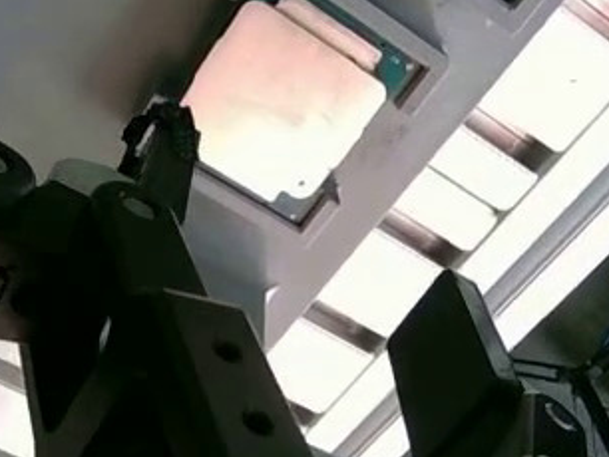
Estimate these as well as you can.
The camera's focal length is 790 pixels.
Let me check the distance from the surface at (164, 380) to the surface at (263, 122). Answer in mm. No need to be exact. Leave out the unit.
123
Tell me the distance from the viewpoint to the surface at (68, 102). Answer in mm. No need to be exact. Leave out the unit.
213
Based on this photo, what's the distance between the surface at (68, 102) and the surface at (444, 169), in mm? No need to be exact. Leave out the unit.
108
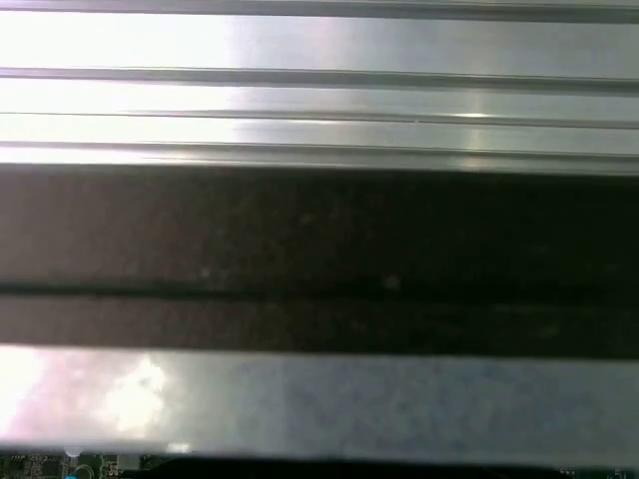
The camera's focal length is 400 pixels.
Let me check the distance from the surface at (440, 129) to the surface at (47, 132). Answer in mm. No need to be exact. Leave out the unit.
204
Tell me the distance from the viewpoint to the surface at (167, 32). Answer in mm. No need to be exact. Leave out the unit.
203
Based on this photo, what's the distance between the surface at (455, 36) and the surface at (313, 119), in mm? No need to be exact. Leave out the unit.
85
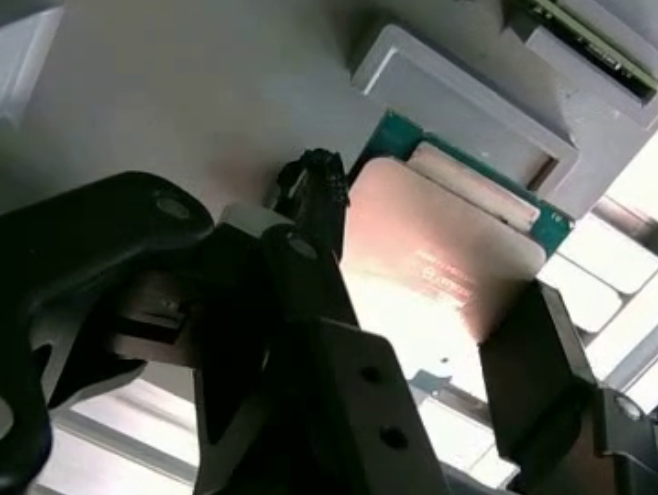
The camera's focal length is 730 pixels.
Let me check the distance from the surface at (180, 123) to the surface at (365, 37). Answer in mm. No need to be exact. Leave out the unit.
53
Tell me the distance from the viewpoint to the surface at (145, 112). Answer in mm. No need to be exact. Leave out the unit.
194
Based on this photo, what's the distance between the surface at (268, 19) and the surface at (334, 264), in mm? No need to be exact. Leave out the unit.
88
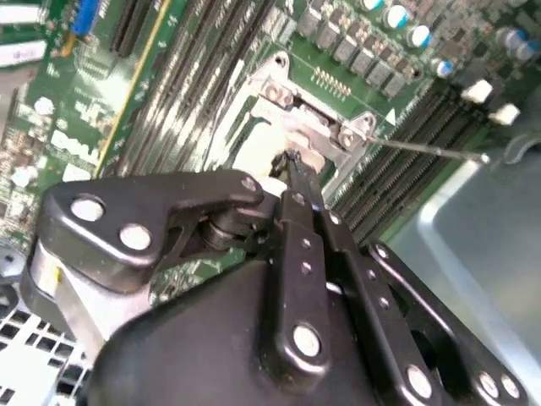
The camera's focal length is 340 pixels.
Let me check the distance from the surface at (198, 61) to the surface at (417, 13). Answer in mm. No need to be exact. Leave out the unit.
106
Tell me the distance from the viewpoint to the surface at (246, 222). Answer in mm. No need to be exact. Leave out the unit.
113
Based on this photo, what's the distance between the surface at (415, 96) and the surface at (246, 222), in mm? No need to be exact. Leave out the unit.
121
